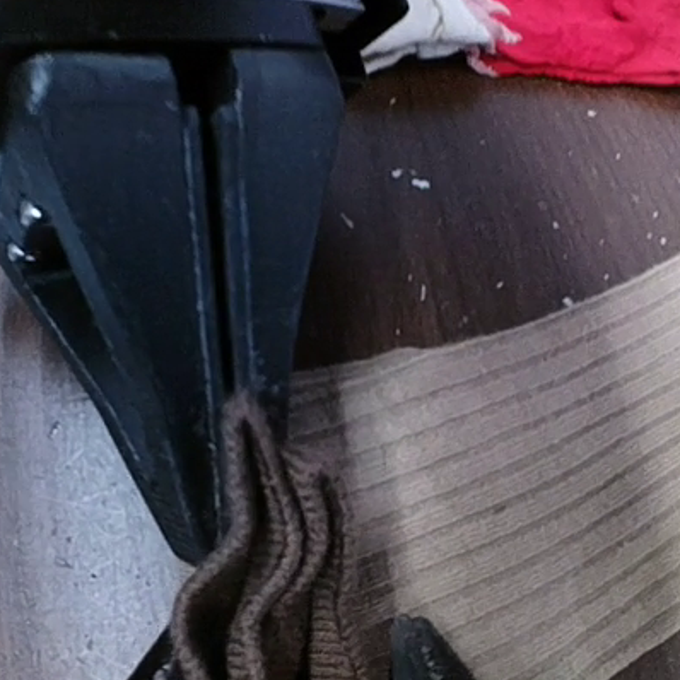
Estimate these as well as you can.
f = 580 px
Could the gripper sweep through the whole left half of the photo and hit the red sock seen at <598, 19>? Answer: no
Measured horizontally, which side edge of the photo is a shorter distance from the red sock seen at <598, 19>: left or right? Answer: right
